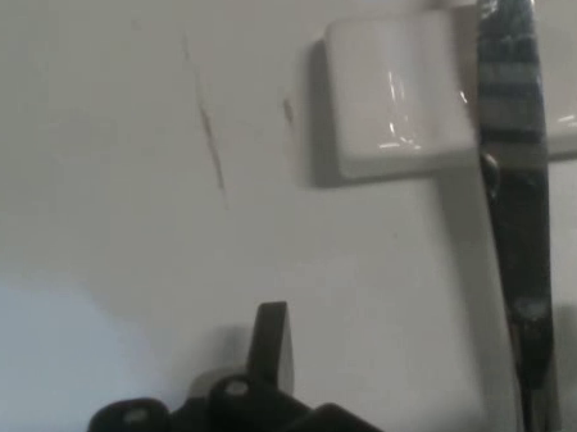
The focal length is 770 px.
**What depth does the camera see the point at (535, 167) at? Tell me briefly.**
Somewhere near 8.0 inches.

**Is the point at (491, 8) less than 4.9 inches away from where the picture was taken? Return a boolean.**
False

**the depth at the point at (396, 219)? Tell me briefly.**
About 8.6 inches from the camera.

